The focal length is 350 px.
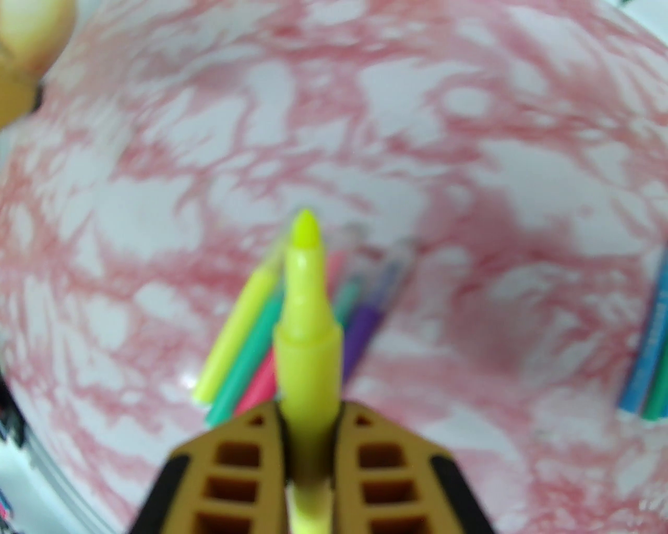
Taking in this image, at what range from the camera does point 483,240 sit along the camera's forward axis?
0.175 m

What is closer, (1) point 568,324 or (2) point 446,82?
(1) point 568,324

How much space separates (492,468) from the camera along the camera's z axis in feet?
0.487

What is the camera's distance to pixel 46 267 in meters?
0.280

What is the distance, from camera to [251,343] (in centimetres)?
18.9

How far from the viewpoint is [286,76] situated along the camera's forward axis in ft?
0.759

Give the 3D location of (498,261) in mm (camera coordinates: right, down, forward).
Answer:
(101, 5, 171)

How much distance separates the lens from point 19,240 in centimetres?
31.3

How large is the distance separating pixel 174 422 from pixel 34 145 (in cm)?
42.2

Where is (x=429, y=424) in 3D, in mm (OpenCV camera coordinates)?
(64, 94, 166)

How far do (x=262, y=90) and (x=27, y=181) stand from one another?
357 mm

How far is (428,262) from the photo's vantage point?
182mm

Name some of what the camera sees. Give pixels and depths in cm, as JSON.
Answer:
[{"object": "yellow pen", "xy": [308, 324], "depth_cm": 7.0}]

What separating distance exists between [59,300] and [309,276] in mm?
317

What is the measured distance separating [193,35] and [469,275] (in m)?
0.319

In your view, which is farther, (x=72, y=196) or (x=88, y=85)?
(x=88, y=85)

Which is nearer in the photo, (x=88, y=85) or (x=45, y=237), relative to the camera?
(x=45, y=237)

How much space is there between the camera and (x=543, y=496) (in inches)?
5.19
